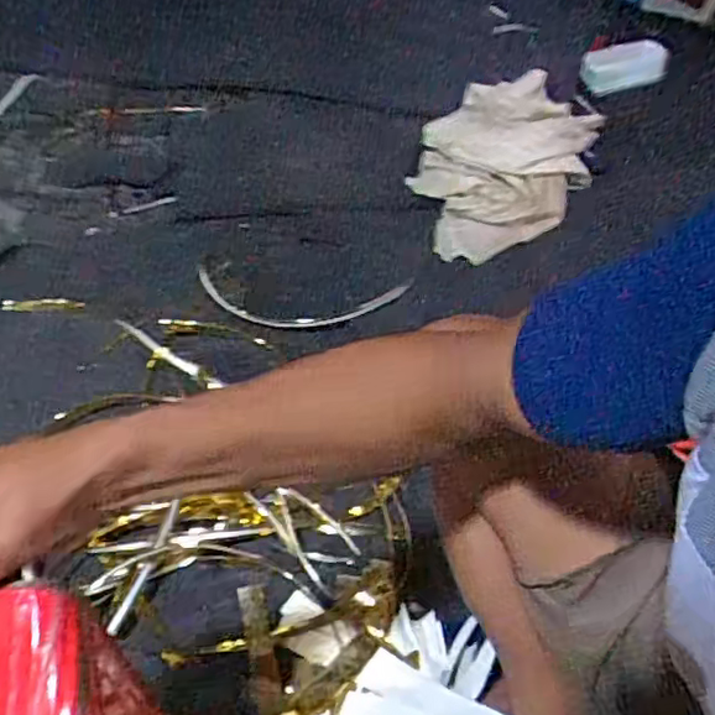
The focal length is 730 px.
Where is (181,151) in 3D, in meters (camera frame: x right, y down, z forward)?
(-0.306, -0.358, 1.260)

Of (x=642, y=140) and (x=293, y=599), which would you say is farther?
(x=642, y=140)

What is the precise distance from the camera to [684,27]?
122.8 centimetres

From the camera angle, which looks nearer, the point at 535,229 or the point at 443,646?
the point at 443,646

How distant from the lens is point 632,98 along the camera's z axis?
1148mm

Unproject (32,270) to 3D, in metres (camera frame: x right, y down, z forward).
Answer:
(-0.511, -0.137, 1.141)

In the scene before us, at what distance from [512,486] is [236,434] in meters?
0.240

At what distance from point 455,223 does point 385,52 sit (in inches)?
10.97

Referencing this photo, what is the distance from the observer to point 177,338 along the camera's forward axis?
3.203 feet

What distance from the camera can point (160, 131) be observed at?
4.272 feet

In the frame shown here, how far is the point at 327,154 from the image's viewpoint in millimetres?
1206

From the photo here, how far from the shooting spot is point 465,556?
578 mm

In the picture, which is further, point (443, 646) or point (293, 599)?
point (293, 599)

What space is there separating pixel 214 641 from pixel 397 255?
0.579 m

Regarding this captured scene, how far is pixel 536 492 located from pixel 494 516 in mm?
39

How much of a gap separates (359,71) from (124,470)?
86.6cm

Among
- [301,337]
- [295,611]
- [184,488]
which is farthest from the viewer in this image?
[301,337]

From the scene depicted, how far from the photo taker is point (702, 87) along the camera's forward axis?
114.9 centimetres

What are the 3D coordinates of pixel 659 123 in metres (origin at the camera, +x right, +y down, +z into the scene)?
(0.463, -0.359, 1.111)

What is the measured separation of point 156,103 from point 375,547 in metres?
0.945

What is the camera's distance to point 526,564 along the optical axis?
527 mm

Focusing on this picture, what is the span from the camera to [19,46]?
1.474m

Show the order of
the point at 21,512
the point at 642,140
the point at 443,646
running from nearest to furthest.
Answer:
the point at 21,512 → the point at 443,646 → the point at 642,140
